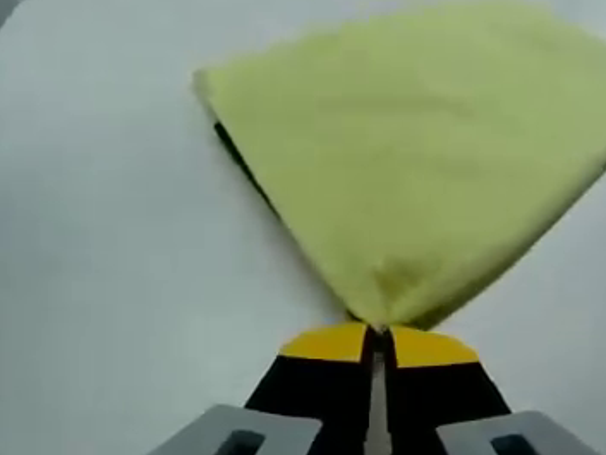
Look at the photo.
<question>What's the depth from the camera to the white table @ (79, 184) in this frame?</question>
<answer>Approx. 20.1 cm</answer>
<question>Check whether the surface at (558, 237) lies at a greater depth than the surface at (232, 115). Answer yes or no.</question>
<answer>No</answer>
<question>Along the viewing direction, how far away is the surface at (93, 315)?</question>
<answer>Approx. 15.3 cm</answer>
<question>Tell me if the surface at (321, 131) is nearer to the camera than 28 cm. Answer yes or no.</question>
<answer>Yes</answer>
